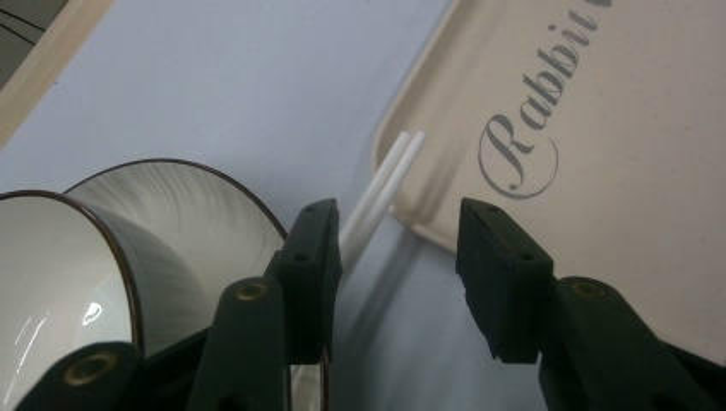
the chopsticks at column 377, row 194 depth: 5 inches
point column 624, row 52 depth: 6 inches
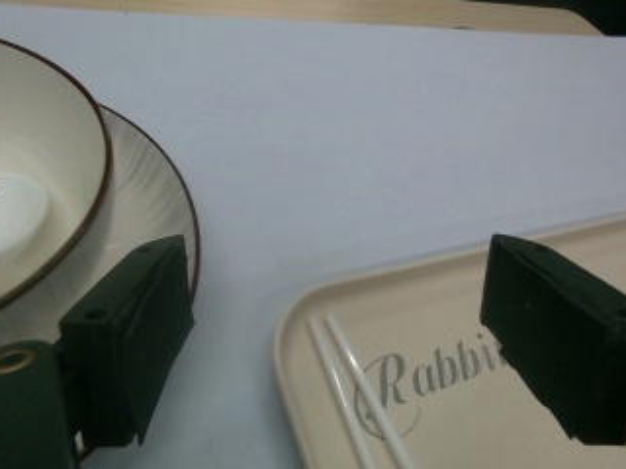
the plate at column 159, row 196 depth: 7 inches
point column 429, row 333 depth: 8 inches
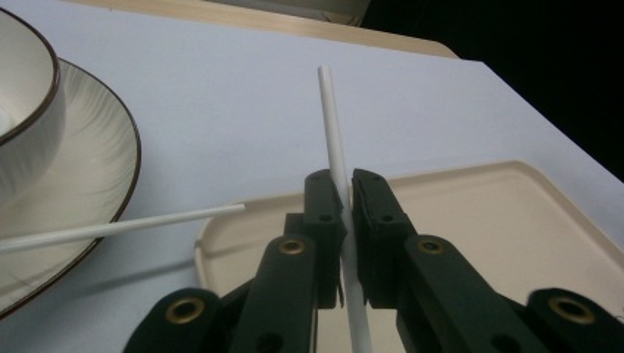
point column 286, row 153 depth: 10 inches
point column 383, row 278 depth: 3 inches
